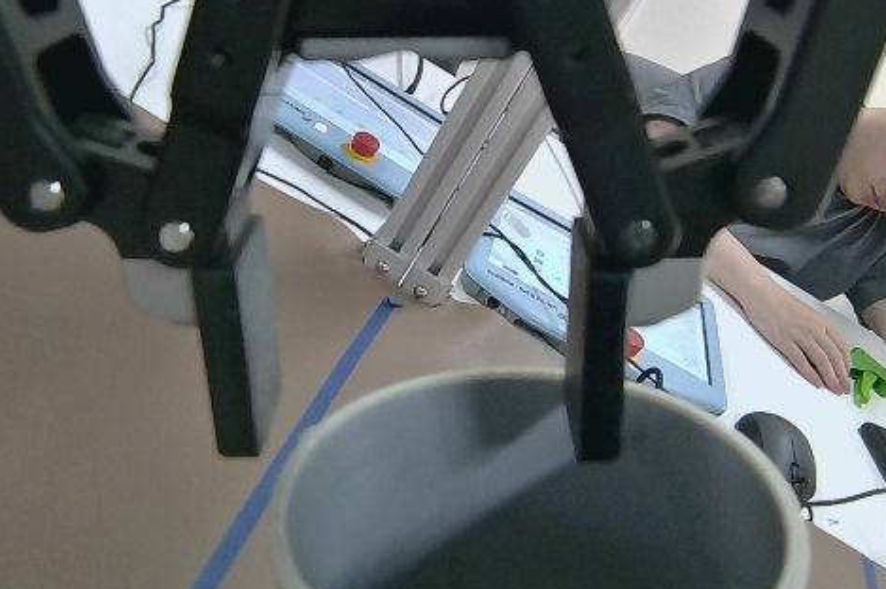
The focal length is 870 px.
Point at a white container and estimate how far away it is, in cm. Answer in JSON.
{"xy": [444, 531], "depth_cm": 17.4}
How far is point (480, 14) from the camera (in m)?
0.115
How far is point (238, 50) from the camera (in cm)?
11.2
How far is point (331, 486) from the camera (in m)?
0.154
